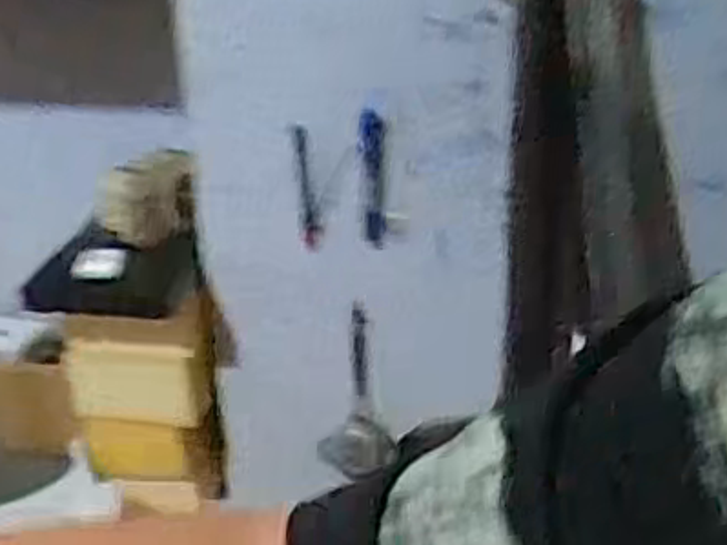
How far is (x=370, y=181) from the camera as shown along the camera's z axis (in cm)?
114.5

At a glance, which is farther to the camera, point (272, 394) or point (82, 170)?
point (82, 170)

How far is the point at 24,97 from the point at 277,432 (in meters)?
0.54

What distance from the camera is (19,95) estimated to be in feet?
4.46

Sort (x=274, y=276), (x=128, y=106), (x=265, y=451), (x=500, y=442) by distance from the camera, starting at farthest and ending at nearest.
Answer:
(x=128, y=106) → (x=265, y=451) → (x=274, y=276) → (x=500, y=442)

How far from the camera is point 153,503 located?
1.26 metres

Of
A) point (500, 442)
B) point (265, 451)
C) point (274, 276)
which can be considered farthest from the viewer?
point (265, 451)

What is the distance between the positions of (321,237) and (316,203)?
0.04 m

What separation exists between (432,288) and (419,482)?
34.98 inches

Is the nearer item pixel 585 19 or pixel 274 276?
pixel 274 276

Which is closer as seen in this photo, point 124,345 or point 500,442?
point 500,442

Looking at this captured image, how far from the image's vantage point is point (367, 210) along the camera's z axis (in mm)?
1154

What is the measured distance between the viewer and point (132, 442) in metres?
1.21

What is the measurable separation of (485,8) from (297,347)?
16.30 inches

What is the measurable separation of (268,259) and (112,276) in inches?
6.49

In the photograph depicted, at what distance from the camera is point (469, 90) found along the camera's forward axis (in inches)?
44.47

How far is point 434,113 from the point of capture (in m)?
1.13

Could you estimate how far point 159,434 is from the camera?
121.7 cm

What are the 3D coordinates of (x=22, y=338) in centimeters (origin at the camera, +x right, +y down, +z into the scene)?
(-45.0, 8.6, 141.1)

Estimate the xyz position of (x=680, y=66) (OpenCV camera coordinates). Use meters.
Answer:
(0.385, -0.250, 1.353)

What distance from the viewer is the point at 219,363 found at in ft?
3.95

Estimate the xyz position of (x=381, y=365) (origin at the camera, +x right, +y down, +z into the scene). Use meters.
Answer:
(0.021, 0.108, 1.259)

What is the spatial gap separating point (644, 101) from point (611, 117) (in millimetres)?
44
